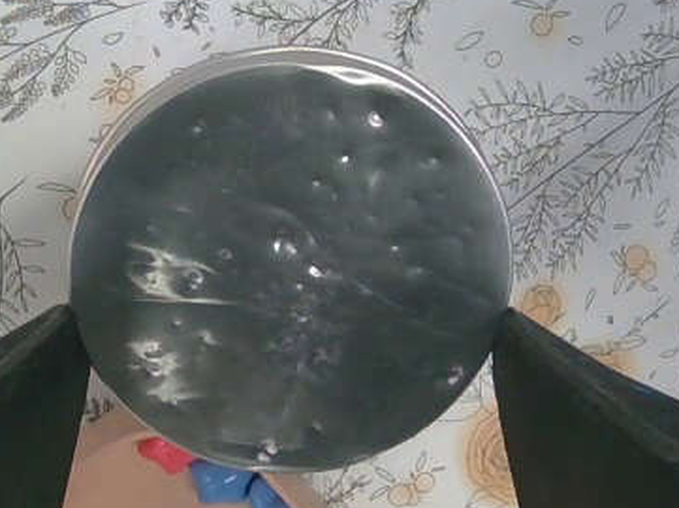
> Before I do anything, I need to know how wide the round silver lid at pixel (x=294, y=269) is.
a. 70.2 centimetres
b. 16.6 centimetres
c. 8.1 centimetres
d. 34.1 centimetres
c
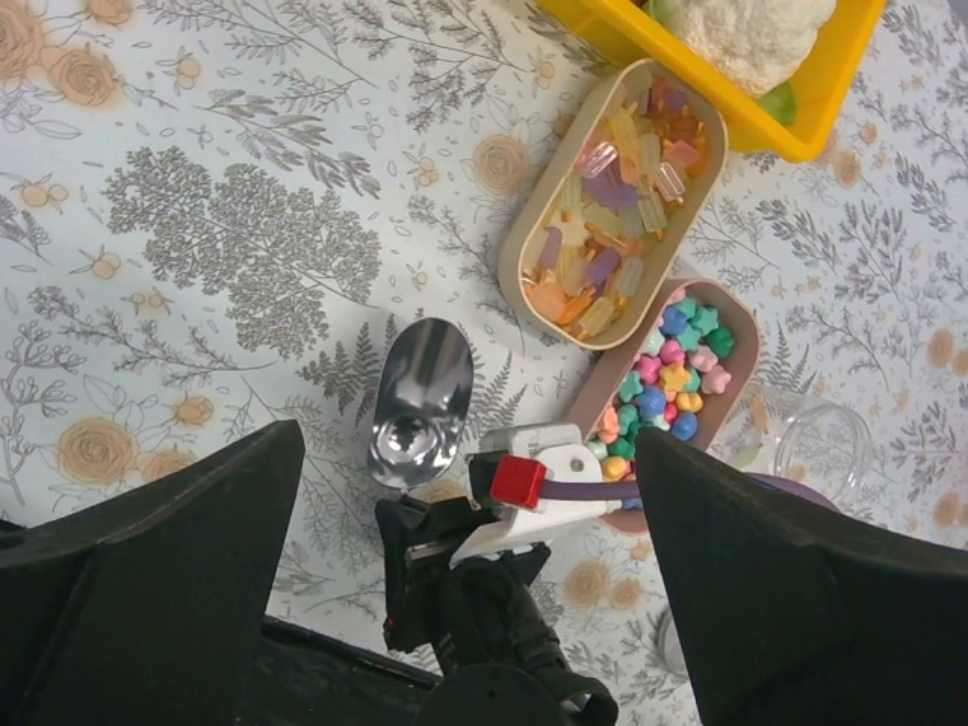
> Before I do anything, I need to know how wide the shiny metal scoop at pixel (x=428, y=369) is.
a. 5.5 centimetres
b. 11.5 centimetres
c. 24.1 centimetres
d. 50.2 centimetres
a
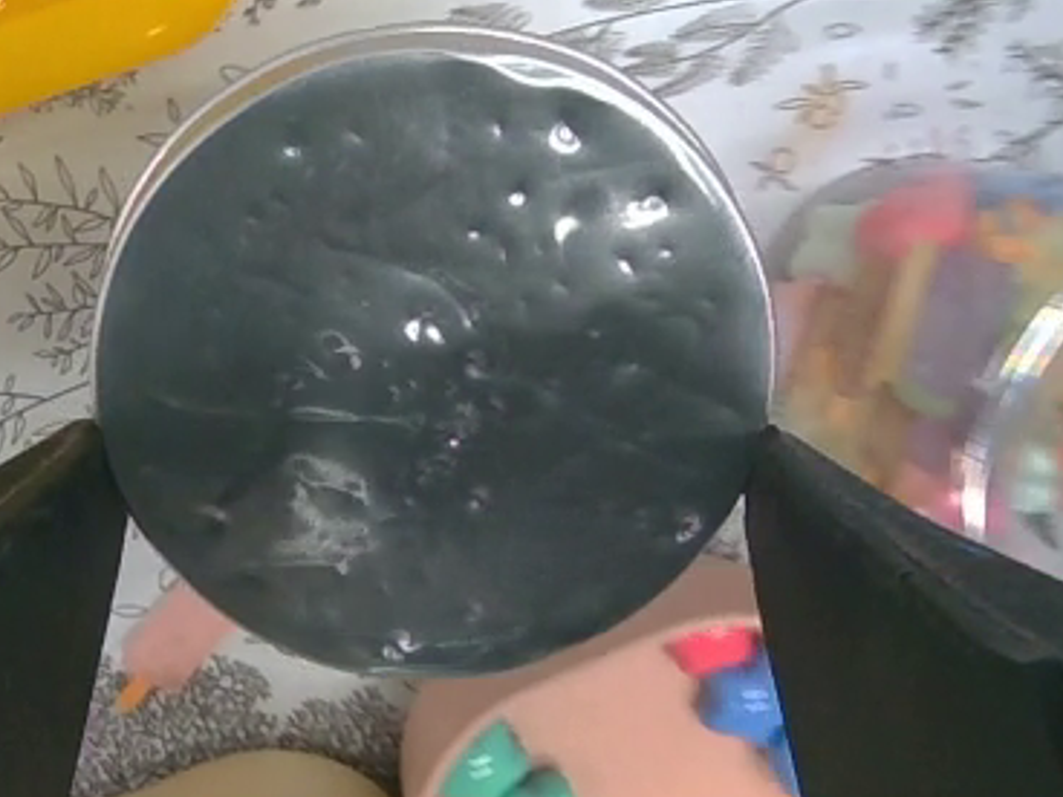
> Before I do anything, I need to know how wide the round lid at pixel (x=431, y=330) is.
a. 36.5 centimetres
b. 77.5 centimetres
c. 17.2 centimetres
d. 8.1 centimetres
d
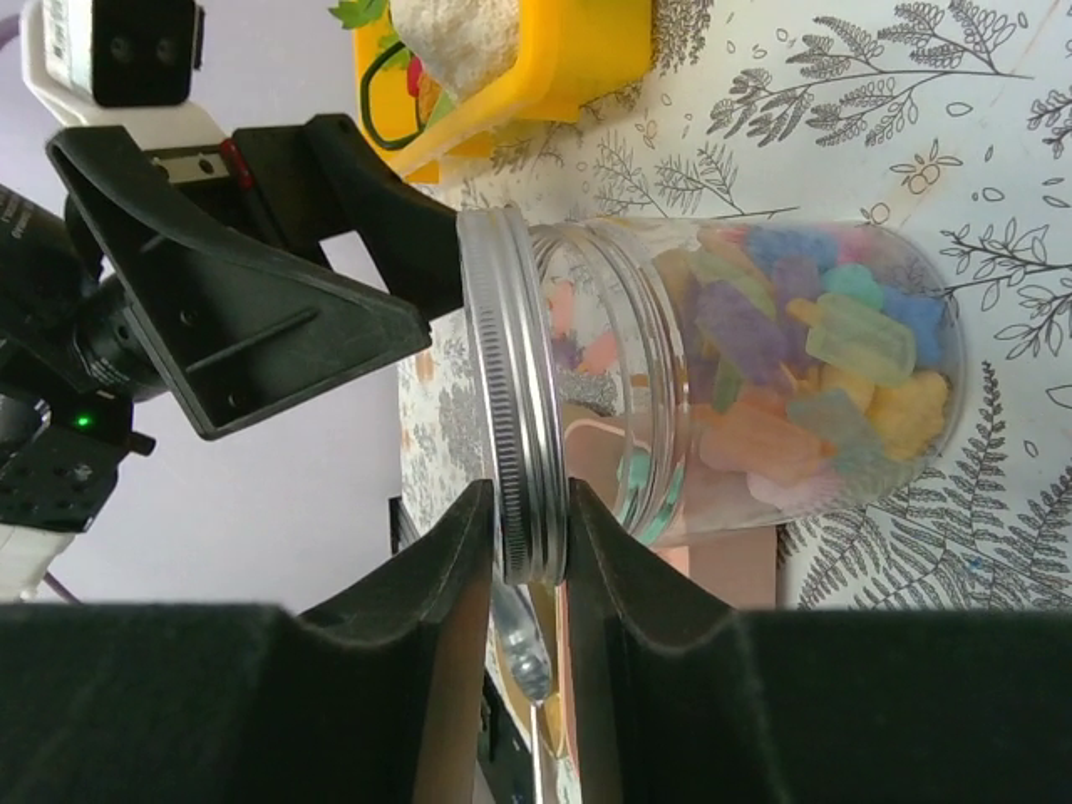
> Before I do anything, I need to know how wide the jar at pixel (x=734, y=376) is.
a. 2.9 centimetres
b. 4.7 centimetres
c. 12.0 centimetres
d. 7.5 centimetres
d
